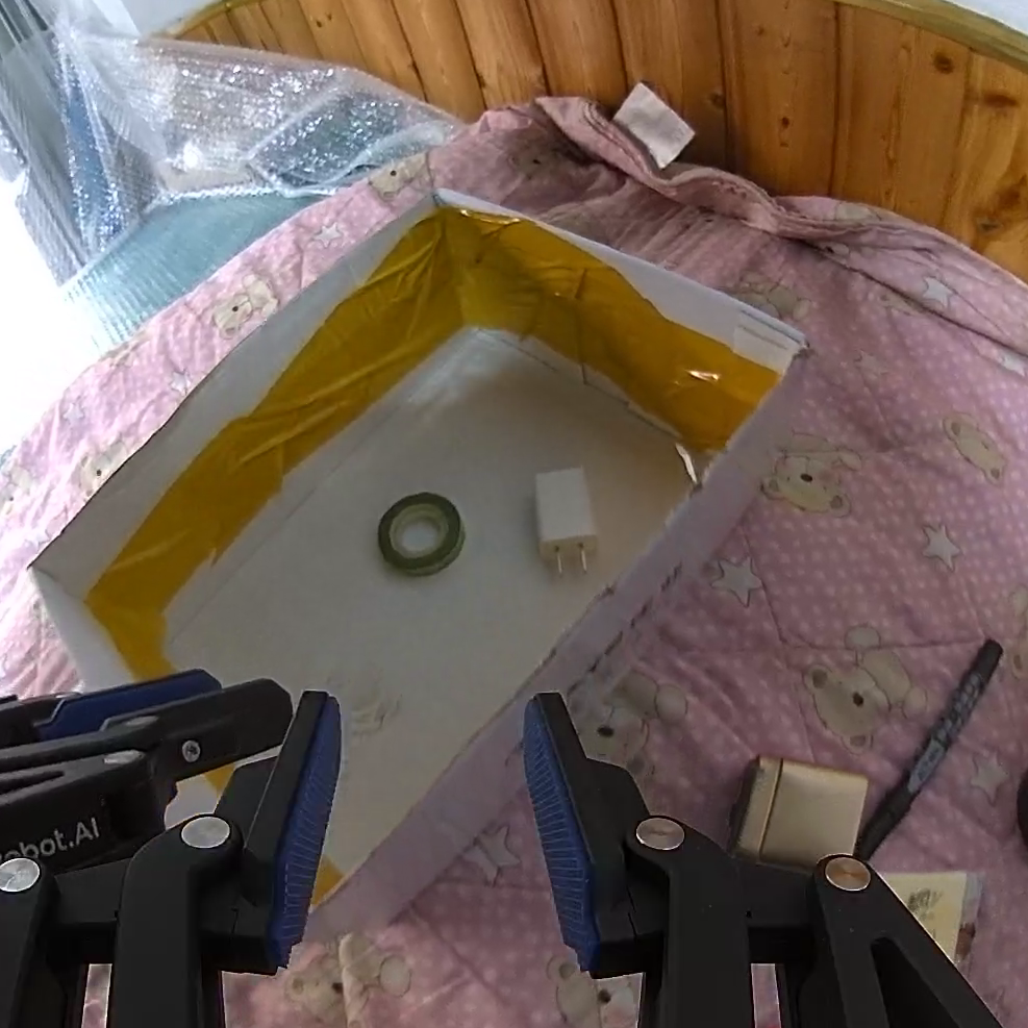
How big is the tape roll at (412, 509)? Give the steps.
Real span ~ 4.8 cm
Opposite edges: (380, 548), (461, 521)
Span in pixels = sqrt((461 - 380)**2 + (548 - 521)**2) = 85 px
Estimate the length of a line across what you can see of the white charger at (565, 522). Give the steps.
Real span ~ 4.9 cm
Opposite edges: (560, 470), (570, 560)
Span in pixels = sqrt((570 - 560)**2 + (560 - 470)**2) = 91 px
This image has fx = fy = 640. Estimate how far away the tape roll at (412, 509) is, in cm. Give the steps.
Distance = focal length * real span / span in pixels = 640 * 4.8 / 85 = 36.1 cm
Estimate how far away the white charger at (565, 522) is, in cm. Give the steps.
Distance = focal length * real span / span in pixels = 640 * 4.9 / 91 = 34.5 cm
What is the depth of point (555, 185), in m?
0.480
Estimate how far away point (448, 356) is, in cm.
41.8
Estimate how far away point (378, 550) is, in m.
0.371
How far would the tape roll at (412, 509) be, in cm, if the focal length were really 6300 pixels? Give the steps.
Distance = focal length * real span / span in pixels = 6300 * 4.8 / 85 = 355.8 cm
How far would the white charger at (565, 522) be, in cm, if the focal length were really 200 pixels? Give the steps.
Distance = focal length * real span / span in pixels = 200 * 4.9 / 91 = 10.8 cm
